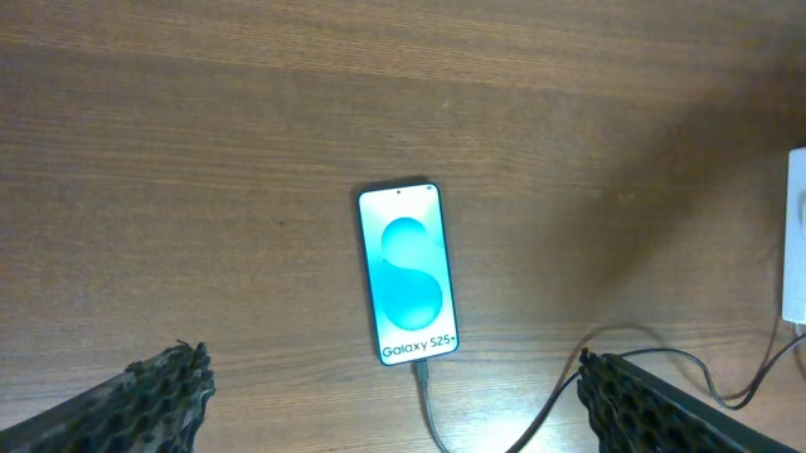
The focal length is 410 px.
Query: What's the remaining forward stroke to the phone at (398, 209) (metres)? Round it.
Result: 0.26 m forward.
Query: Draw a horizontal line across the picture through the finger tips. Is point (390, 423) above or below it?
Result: Below.
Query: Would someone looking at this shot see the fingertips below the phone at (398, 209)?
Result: Yes.
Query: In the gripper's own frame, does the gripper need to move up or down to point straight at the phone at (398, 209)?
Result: Down.
